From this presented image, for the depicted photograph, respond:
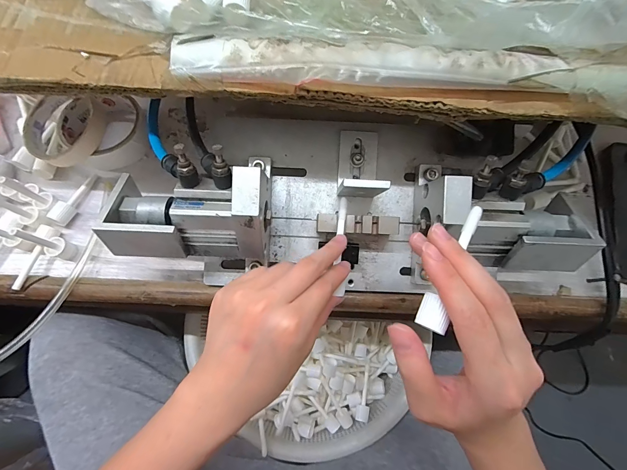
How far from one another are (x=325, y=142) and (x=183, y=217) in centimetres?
14.5

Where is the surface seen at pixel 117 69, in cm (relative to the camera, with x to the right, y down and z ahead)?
(-13.7, -11.6, 21.6)

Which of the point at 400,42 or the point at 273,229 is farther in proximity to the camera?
the point at 273,229

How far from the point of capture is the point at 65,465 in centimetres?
31.0

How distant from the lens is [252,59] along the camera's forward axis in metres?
0.200

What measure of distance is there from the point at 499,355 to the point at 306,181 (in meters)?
0.204

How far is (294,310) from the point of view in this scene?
0.190 m

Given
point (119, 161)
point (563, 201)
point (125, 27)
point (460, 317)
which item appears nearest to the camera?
point (460, 317)

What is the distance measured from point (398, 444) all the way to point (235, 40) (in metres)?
0.472

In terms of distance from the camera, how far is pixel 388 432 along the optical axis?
1.362 ft

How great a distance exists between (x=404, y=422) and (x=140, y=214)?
413 mm

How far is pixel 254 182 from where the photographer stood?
22.5cm

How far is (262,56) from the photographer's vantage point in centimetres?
20.1

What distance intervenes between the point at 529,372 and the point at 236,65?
0.818 feet

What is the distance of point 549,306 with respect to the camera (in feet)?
0.987

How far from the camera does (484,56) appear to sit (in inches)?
7.81

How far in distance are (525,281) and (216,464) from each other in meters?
0.391

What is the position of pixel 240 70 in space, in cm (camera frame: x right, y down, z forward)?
(-4.7, -10.7, 20.0)

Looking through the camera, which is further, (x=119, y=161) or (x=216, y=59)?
(x=119, y=161)

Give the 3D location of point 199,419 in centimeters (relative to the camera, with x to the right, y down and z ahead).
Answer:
(-7.2, 11.8, 19.7)

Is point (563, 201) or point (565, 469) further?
point (565, 469)

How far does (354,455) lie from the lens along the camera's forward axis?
397 mm

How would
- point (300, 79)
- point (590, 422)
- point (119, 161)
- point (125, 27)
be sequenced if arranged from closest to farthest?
point (300, 79) → point (125, 27) → point (119, 161) → point (590, 422)
